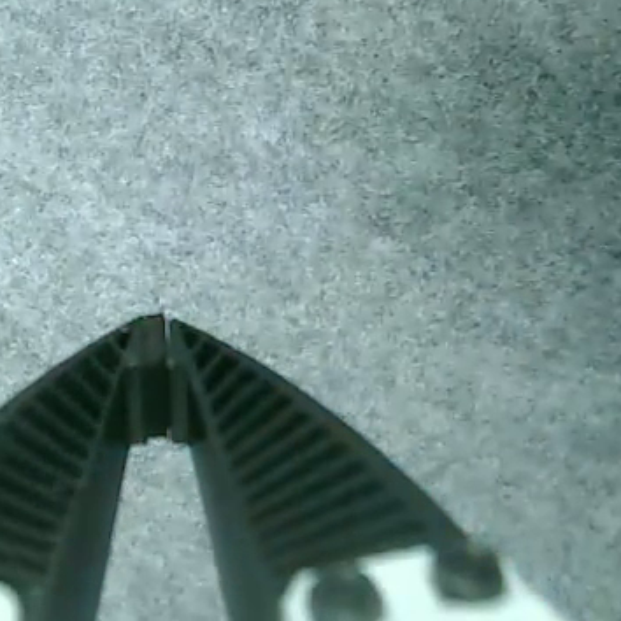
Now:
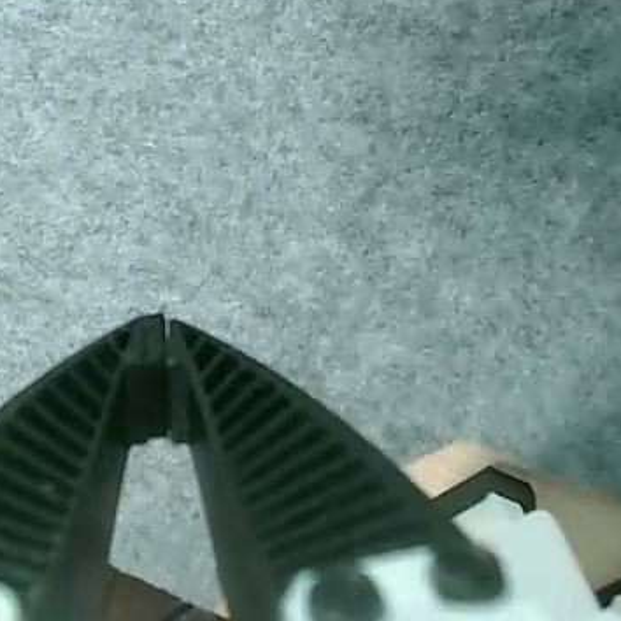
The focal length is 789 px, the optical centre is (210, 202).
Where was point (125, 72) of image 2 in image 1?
[241, 316]
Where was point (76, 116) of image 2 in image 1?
hidden
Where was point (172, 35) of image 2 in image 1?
[292, 295]
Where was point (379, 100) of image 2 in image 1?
[466, 393]
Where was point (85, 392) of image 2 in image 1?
on the gripper
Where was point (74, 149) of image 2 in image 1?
hidden
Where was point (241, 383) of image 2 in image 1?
on the gripper
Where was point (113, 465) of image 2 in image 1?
on the gripper
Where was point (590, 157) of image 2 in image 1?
out of view
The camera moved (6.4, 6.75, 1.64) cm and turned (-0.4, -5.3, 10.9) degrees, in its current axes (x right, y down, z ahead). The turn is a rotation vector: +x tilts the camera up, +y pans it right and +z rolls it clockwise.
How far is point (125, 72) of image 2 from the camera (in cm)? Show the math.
In image 1: (241, 316)
Lens distortion: small
Corrected for the turn = (241, 316) rotated by (0.4, 5.3, -10.9) degrees = (335, 296)
Shift in y = 296 - 72 = 224 px
Pixels from centre = 296 - 202 = 94 px
Depth = (focal length * move down - pixels from centre * move ahead) / shift = (789 * 6.75 - 94 * 1.64) / 224 = (5325.75 - 154.16) / 224 = 5171.59 / 224 = 23.1 cm
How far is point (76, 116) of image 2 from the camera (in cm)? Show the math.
In image 1: hidden, so can't triangulate
Depth ~ 23.6 cm
